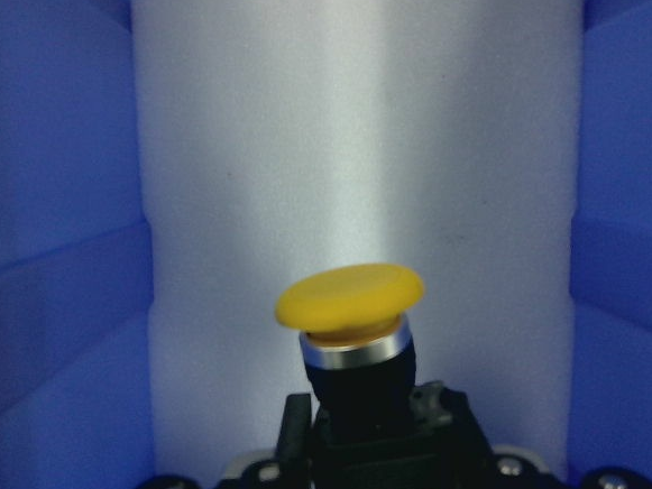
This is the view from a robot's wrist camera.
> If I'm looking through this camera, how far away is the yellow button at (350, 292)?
14.1 cm.
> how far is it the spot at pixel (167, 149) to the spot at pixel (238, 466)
13.1 cm.
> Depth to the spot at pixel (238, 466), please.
11.5 cm.
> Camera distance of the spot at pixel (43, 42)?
13.7 cm.
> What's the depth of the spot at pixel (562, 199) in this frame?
21.0 cm.
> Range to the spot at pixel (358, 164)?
20.8 cm.
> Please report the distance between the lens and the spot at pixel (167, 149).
20.5 cm.
